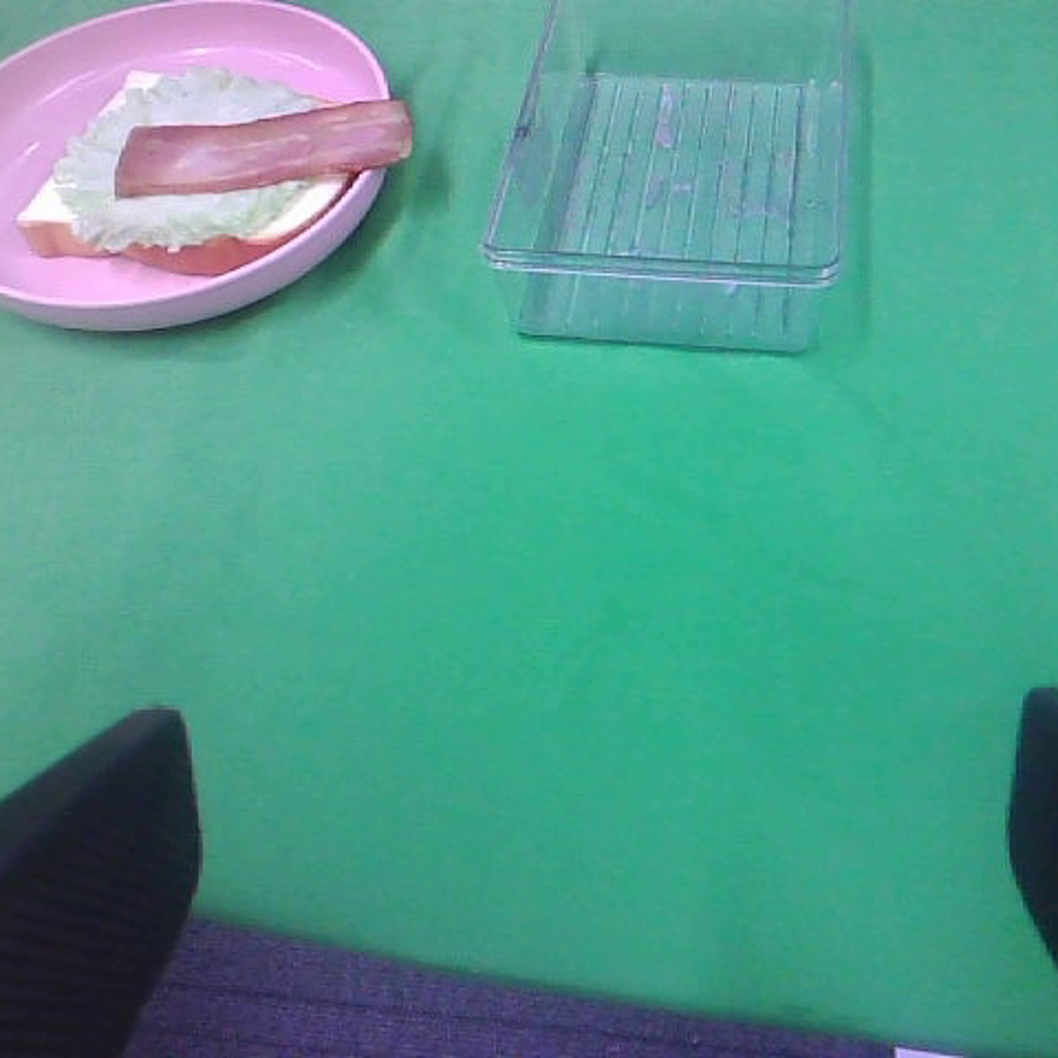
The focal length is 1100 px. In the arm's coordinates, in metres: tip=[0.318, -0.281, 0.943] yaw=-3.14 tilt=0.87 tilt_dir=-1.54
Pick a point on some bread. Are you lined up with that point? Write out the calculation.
Bread: pixel (47, 221)
Where the gripper would land if it went straight down: (598, 972)
Offset right in the image ≈ -0.220 m
Offset up in the image ≈ 0.284 m
Image right, in the arm's axes = (cos(yaw), sin(yaw)) = (cos(-3.14), sin(-3.14)) = (-1.000, -0.002)
Image up, in the arm's axes = (-sin(yaw), cos(yaw)) = (0.002, -1.000)
Move = offset right · image right + offset up · image up = -0.220 · (-1.000, -0.002) + 0.284 · (0.002, -1.000) = (0.221, -0.284) m
New position = tip + move = (0.318, -0.281) + (0.221, -0.284) = (0.539, -0.565) m
Length of the move = √(0.221² + (-0.284)²) = 0.360 m
Lined up (within 0.02 m)? 0.360 ≥ 0.02, so no
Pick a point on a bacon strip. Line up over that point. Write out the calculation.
Bacon strip: pixel (168, 159)
Where the gripper would land if it went straight down: (598, 972)
Offset right in the image ≈ -0.167 m
Offset up in the image ≈ 0.296 m
Image right, in the arm's axes = (cos(yaw), sin(yaw)) = (cos(-3.14), sin(-3.14)) = (-1.000, -0.002)
Image up, in the arm's axes = (-sin(yaw), cos(yaw)) = (0.002, -1.000)
Move = offset right · image right + offset up · image up = -0.167 · (-1.000, -0.002) + 0.296 · (0.002, -1.000) = (0.168, -0.296) m
New position = tip + move = (0.318, -0.281) + (0.168, -0.296) = (0.486, -0.577) m
Length of the move = √(0.168² + (-0.296)²) = 0.340 m
Lined up before moving (within 0.02 m)? 0.340 ≥ 0.02, so no
